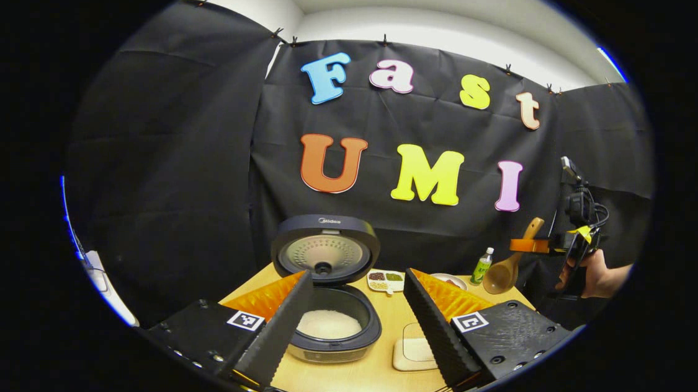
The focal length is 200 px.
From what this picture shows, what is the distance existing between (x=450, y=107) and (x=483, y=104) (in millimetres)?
224

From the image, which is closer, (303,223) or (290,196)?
(303,223)

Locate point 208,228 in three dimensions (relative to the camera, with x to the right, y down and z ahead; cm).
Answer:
(-66.2, 17.6, 74.9)

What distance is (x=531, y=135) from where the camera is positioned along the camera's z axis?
74.7 centimetres

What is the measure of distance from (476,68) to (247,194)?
1.56 m

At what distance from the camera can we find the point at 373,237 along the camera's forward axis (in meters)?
0.36

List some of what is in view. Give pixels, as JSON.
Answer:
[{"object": "rice cooker", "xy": [333, 344]}, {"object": "wooden spoon", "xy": [505, 271]}, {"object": "pale square container", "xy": [414, 350]}]

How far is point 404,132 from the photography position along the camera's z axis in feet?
2.94

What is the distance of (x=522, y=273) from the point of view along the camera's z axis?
79.4 cm

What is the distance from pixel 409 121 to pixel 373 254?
78.0 cm

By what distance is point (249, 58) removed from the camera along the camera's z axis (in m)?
0.70

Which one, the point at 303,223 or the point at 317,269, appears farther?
the point at 317,269

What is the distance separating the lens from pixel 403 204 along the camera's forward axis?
933 millimetres

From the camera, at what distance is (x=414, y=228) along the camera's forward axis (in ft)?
3.05

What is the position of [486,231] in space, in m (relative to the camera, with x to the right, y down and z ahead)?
(0.729, 0.226, 0.864)

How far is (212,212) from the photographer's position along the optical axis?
0.76 metres

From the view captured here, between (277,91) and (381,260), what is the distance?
116.7 cm

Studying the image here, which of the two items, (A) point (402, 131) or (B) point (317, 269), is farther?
(A) point (402, 131)
